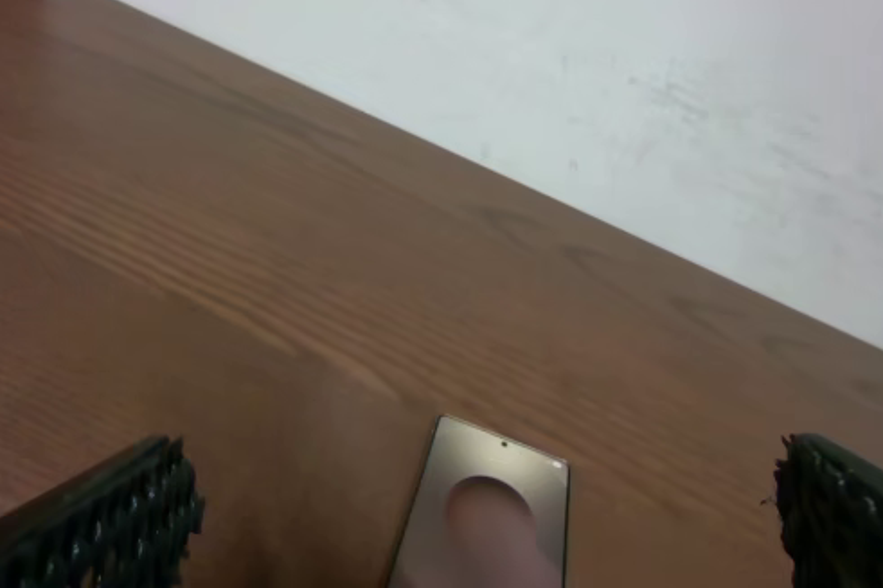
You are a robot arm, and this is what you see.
How far am I from the phone, measured at the fingertips? Roughly 19.6 centimetres.
